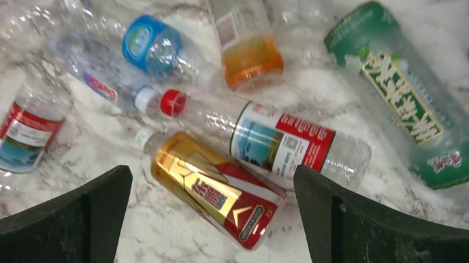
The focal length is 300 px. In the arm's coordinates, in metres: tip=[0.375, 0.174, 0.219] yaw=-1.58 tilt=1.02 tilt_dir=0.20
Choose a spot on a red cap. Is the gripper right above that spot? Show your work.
Red cap: pixel (172, 103)
Spot straight below the gripper: (265, 169)
Offset right in the image ~ -0.104 m
Offset up in the image ~ 0.075 m
Image right, in the arm's axes = (cos(yaw), sin(yaw)) = (cos(-1.58), sin(-1.58)) = (-0.009, -1.000)
Image up, in the arm's axes = (-sin(yaw), cos(yaw)) = (1.000, -0.009)
Move = offset right * image right + offset up * image up = -0.104 * (-0.009, -1.000) + 0.075 * (1.000, -0.009) = (0.076, 0.103) m
Goal = tip + move = (0.375, 0.174) + (0.076, 0.103) = (0.451, 0.277) m
Length of the move = sqrt(0.076**2 + 0.103**2) = 0.128 m
Lined up (within 0.02 m)? 0.128 >= 0.02, so no
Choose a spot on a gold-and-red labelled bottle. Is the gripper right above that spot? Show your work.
Gold-and-red labelled bottle: pixel (239, 200)
Spot straight below the gripper: (265, 169)
Offset right in the image ~ -0.024 m
Offset up in the image ~ -0.030 m
Image right, in the arm's axes = (cos(yaw), sin(yaw)) = (cos(-1.58), sin(-1.58)) = (-0.009, -1.000)
Image up, in the arm's axes = (-sin(yaw), cos(yaw)) = (1.000, -0.009)
Move = offset right * image right + offset up * image up = -0.024 * (-0.009, -1.000) + (-0.030) * (1.000, -0.009) = (-0.030, 0.024) m
Goal = tip + move = (0.375, 0.174) + (-0.030, 0.024) = (0.345, 0.198) m
Length of the move = sqrt((-0.030)**2 + 0.024**2) = 0.038 m
Lined up (within 0.02 m)? 0.038 >= 0.02, so no
